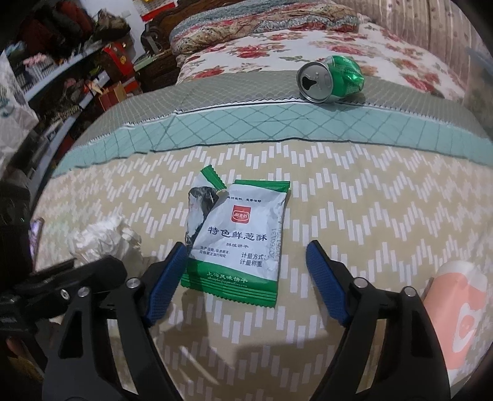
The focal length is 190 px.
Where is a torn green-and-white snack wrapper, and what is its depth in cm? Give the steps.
Pixel: (237, 237)
Edge pixels: (187, 230), (281, 241)
Size in the image = sqrt((281 - 187)**2 + (241 - 230)**2) = 95 px
Real size ~ 6.5 cm
Distance from the camera = focal length * real size / size in the image = 190 * 6.5 / 95 = 13.0 cm
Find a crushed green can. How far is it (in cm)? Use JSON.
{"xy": [330, 80], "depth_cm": 18.0}
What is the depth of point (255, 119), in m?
0.21
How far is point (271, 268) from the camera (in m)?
0.11
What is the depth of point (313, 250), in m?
0.11
